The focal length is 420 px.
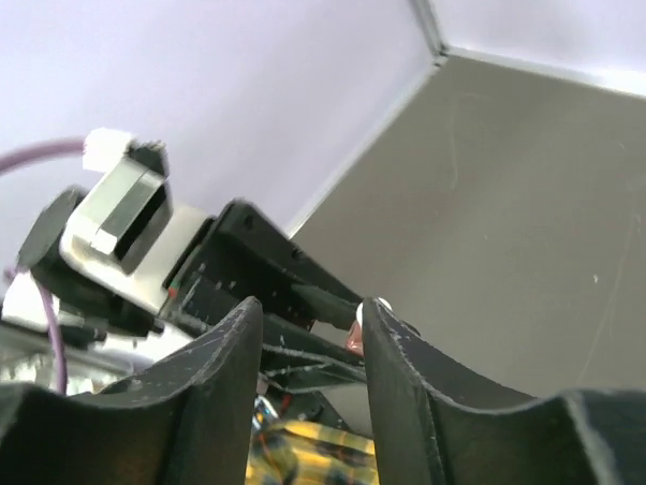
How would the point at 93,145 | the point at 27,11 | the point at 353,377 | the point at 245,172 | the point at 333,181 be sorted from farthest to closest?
the point at 333,181 > the point at 245,172 > the point at 27,11 > the point at 353,377 > the point at 93,145

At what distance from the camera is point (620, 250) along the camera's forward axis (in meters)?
0.582

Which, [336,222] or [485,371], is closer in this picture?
[485,371]

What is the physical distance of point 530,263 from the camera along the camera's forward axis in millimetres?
637

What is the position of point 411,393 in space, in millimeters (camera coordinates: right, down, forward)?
(16, 27, 74)

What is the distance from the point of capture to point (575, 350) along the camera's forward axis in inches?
21.77

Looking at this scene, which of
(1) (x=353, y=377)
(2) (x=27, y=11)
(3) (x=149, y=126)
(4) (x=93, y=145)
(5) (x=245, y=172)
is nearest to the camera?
(4) (x=93, y=145)

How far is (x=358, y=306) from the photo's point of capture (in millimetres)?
229

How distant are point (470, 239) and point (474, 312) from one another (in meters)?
0.130

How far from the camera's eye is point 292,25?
30.90 inches

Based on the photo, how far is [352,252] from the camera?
0.824 m

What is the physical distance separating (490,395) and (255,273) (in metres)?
0.188

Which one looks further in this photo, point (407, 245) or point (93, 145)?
point (407, 245)

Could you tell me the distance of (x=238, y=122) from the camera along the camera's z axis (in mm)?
819

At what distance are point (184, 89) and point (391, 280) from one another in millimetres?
494

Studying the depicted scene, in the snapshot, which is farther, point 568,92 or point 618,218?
point 568,92

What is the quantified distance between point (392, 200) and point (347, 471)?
19.19 inches

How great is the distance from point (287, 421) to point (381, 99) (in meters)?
0.732

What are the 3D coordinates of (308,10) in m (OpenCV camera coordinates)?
(-0.027, -0.437, 0.789)

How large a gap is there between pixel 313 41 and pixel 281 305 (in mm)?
714

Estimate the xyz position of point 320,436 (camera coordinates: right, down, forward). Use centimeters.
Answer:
(-0.4, 28.0, 60.4)

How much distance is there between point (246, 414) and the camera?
0.107 metres

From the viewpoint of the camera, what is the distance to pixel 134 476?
4.9 centimetres
